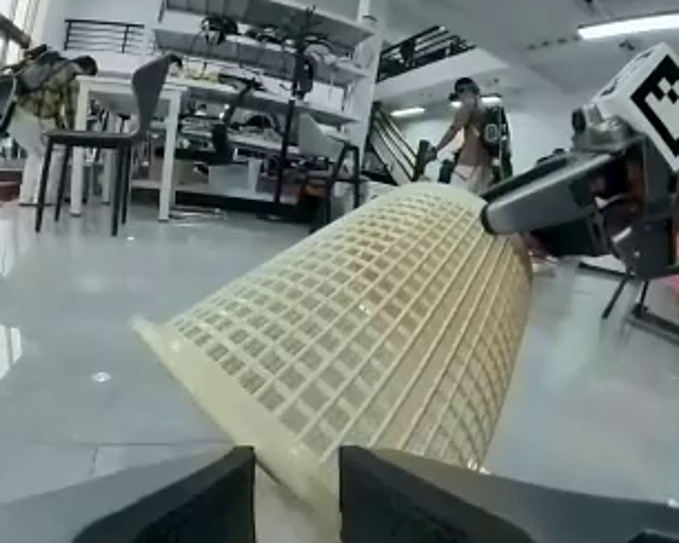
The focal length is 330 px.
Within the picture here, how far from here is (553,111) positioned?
4.768 meters

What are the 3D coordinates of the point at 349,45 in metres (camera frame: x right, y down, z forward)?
(0.152, -2.304, 3.068)

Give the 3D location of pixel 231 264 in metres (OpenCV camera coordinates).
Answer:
(-0.377, -0.025, 1.131)

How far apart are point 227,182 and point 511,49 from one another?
4311 millimetres

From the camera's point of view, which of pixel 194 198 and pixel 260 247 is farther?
pixel 194 198

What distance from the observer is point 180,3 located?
91.25 inches

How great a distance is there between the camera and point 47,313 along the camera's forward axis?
52.9 centimetres

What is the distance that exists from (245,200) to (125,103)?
4.462 feet

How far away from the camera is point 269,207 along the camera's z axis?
2.932 metres

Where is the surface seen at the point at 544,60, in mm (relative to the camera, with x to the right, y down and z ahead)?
(2873, -2868, 3892)

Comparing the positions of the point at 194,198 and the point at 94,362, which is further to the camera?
the point at 194,198

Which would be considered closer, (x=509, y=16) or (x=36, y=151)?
(x=36, y=151)

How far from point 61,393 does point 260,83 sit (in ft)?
9.269

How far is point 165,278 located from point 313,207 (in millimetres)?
2071

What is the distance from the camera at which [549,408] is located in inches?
22.96

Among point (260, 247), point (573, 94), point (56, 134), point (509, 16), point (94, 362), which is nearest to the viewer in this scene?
point (94, 362)

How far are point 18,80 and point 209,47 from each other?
157.9cm

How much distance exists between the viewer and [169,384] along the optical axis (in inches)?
17.35

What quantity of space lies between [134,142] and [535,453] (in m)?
1.593

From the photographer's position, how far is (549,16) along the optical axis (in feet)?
10.292

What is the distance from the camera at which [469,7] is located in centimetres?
343.7

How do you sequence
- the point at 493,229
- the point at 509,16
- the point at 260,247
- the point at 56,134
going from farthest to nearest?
the point at 509,16 > the point at 260,247 > the point at 56,134 > the point at 493,229

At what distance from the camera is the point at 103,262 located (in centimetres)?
89.0
